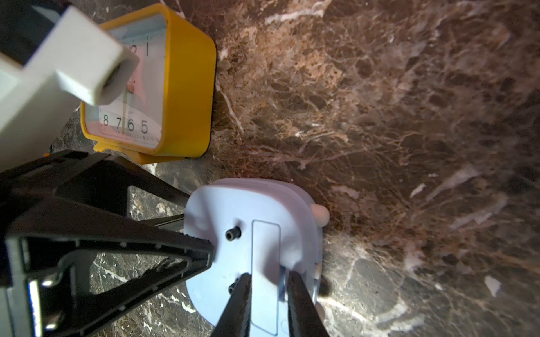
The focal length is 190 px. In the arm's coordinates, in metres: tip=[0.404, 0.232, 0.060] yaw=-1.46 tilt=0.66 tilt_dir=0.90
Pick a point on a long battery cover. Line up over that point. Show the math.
Long battery cover: pixel (264, 263)
Going straight down, the gripper lands at: (273, 276)
Error right in the image ≈ -0.005 m
Error up in the image ≈ 0.006 m
Image right, in the arm's axes = (cos(yaw), sin(yaw)) = (cos(-1.46), sin(-1.46)) = (0.111, -0.994)
Image up, in the arm's axes = (-sin(yaw), cos(yaw)) = (0.994, 0.111)
Move = error right · image right + error up · image up = -0.005 · (0.111, -0.994) + 0.006 · (0.994, 0.111) = (0.005, 0.006) m
Target = tip + move = (0.404, 0.232) + (0.005, 0.006) = (0.409, 0.238) m
Length of the move = √(0.005² + 0.006²) = 0.008 m
Lined up before the move (within 0.02 m)? 0.008 < 0.02, so yes
